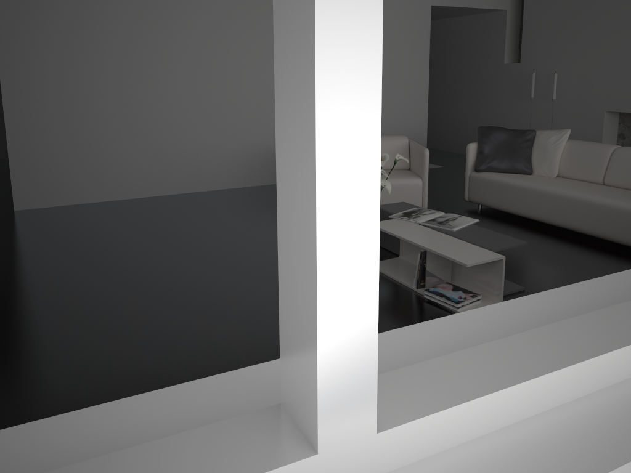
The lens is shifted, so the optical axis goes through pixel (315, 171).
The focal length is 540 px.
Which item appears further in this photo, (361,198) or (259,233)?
(259,233)

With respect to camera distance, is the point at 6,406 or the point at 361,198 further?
the point at 6,406

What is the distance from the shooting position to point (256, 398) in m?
0.83

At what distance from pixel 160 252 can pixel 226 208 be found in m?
1.41

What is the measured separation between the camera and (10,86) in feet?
17.5

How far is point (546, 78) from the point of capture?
7499 mm

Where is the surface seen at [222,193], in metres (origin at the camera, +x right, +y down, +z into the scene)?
(-1.08, 0.25, 6.29)

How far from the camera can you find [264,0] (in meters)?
6.35

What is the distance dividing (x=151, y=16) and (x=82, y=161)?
1721 millimetres

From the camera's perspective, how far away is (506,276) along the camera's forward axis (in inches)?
144

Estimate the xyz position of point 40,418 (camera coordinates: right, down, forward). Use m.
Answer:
(-1.11, 1.00, 2.19)

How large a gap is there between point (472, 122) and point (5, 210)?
265 inches

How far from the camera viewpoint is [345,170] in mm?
582

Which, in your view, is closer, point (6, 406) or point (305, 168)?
point (305, 168)

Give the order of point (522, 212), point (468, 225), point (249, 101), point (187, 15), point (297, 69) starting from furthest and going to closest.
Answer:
1. point (249, 101)
2. point (187, 15)
3. point (522, 212)
4. point (468, 225)
5. point (297, 69)

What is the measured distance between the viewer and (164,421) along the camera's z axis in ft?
2.56

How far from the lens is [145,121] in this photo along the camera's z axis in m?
5.97

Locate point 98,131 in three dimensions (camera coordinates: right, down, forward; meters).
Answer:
(-2.31, -0.42, 5.77)

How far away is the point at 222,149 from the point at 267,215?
4.77 feet

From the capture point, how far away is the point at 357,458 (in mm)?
653

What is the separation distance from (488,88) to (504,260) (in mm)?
5868

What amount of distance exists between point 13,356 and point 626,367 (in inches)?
108

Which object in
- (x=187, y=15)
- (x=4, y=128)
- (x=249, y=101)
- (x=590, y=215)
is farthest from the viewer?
(x=4, y=128)
